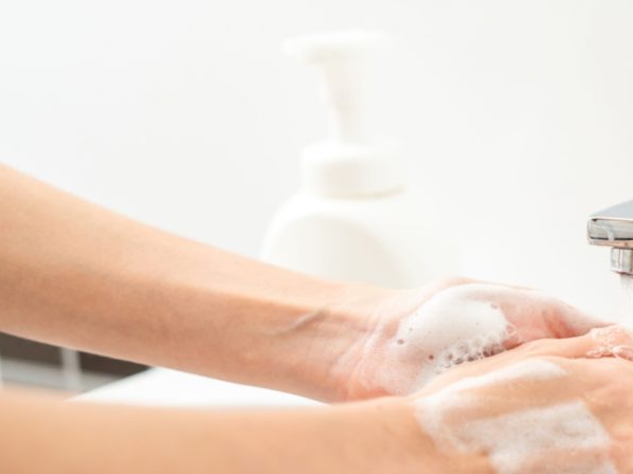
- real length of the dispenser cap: 8.2 centimeters.
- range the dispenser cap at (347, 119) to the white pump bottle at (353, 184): 3.3 centimeters.
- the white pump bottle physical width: 6.7 centimeters.
